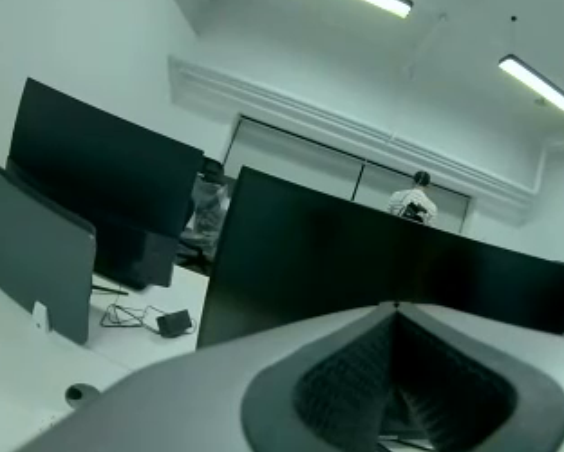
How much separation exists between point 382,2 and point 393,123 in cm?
174.1

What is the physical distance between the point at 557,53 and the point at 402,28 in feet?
6.322

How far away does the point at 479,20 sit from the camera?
1.809m

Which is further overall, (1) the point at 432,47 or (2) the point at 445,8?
(1) the point at 432,47

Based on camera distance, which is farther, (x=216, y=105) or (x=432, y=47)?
(x=216, y=105)

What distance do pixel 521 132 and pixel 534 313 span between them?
433.8cm

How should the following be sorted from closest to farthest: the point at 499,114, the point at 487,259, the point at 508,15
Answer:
the point at 487,259
the point at 508,15
the point at 499,114

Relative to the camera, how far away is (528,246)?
3052 mm

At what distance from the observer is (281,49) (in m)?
3.258

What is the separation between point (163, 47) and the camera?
2894 millimetres

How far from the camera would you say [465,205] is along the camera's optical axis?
141.17 inches

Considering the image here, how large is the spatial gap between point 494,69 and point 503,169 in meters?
1.528

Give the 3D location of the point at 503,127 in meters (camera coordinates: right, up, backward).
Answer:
(3.203, 1.403, -2.928)

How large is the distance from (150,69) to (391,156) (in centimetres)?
305.7

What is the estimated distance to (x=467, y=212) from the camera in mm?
3572

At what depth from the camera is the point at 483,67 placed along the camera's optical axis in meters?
2.440

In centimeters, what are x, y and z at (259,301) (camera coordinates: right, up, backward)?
(-3.3, -10.2, -39.3)

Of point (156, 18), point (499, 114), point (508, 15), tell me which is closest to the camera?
point (508, 15)

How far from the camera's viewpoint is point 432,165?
307.3cm

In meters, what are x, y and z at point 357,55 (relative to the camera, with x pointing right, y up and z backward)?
(0.871, 2.287, -3.117)

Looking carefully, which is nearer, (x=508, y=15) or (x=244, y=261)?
(x=244, y=261)

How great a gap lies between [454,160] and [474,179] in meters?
0.483

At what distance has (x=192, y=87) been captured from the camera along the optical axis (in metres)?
3.535
